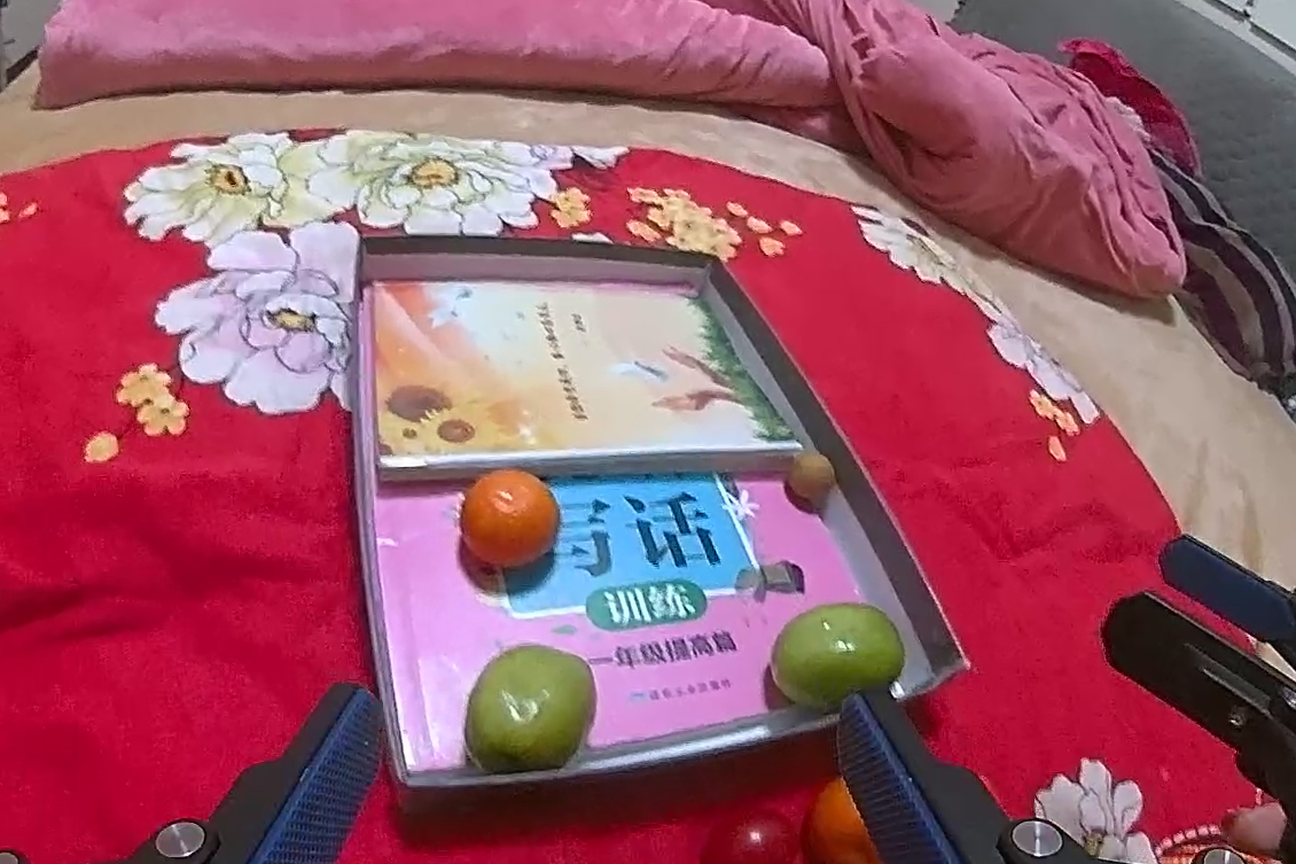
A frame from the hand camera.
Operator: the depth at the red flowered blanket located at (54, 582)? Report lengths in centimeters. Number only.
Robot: 21.6
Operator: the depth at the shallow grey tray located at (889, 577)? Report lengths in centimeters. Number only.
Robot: 31.2
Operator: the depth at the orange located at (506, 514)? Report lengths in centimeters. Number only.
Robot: 26.4
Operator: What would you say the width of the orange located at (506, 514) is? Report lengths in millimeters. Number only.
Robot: 38
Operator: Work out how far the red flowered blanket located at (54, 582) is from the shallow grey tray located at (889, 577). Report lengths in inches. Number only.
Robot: 14.4
